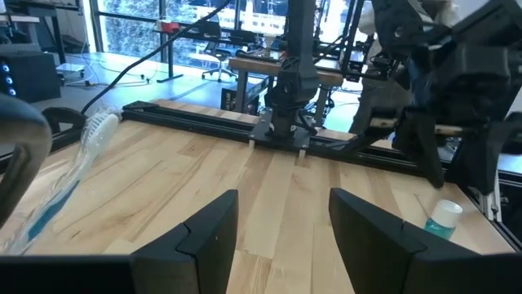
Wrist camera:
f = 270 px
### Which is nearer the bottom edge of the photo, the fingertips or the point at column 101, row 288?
the point at column 101, row 288

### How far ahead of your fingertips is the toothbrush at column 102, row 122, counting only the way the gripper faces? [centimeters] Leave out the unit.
9.2

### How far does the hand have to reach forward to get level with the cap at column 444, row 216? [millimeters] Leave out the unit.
135

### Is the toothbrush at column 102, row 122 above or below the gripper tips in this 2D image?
above

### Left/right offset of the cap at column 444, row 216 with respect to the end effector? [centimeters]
right 17.8

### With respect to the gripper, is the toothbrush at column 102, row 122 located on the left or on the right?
left

